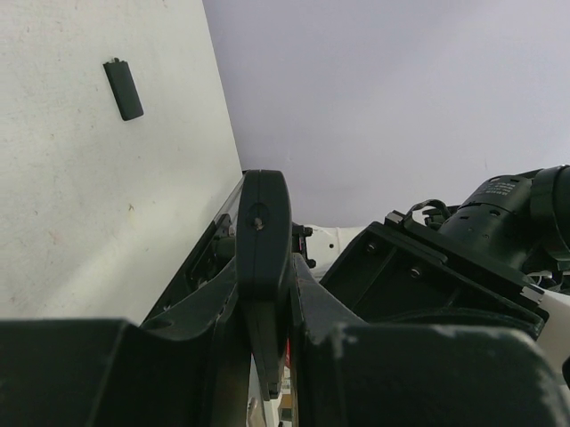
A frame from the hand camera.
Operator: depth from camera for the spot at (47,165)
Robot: 10.2 inches
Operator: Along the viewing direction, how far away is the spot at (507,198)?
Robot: 9.4 inches
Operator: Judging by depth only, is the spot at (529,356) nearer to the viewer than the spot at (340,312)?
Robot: yes
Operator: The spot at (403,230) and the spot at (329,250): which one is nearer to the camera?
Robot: the spot at (403,230)
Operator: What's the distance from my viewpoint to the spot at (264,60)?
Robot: 27.2 inches
